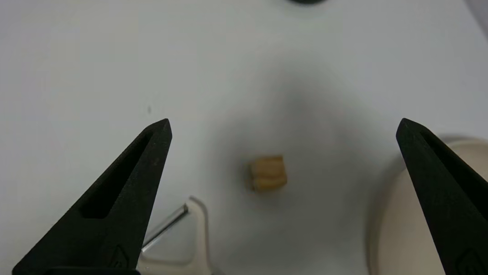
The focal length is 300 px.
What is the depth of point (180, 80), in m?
0.288
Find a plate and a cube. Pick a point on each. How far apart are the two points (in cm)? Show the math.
Plate: pixel (412, 231), depth ≈ 28.3 cm
Cube: pixel (267, 173), depth ≈ 25.6 cm
Difference across the image ≈ 15.2 cm
Depth difference = 28.3 - 25.6 = 2.7 cm
Distance = sqrt(difference across the image^2 + depth difference^2) = sqrt(15.2^2 + 2.7^2) = 15.4 cm
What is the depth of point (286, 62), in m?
0.321
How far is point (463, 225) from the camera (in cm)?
8.3
